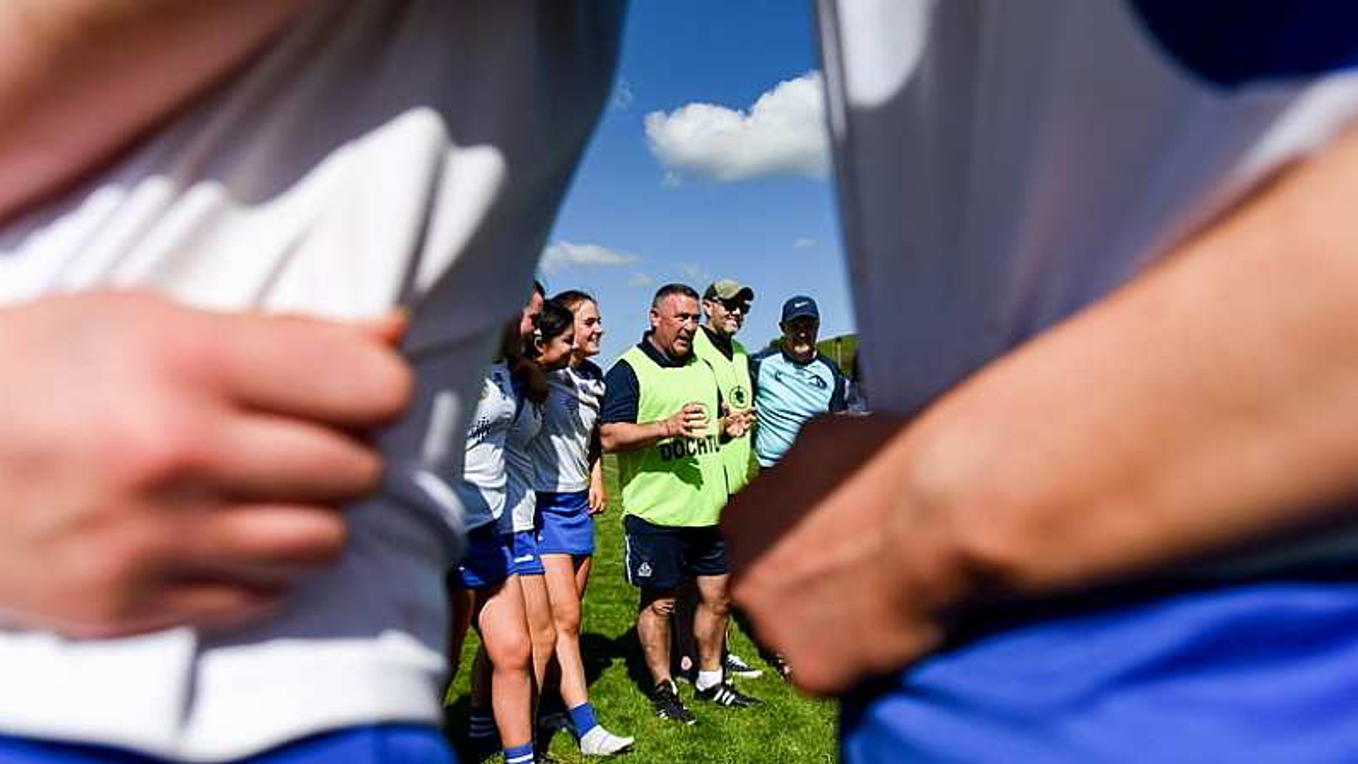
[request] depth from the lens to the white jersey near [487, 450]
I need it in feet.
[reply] About 15.8 feet
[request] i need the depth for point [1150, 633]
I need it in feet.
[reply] About 6.3 feet
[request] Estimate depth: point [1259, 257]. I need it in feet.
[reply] About 6.1 feet
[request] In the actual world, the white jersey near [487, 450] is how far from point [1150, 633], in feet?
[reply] About 10.5 feet
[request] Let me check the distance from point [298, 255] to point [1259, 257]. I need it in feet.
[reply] About 4.4 feet
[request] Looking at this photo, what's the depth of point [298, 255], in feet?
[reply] About 6.6 feet
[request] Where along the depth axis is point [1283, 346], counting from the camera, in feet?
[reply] About 6.1 feet
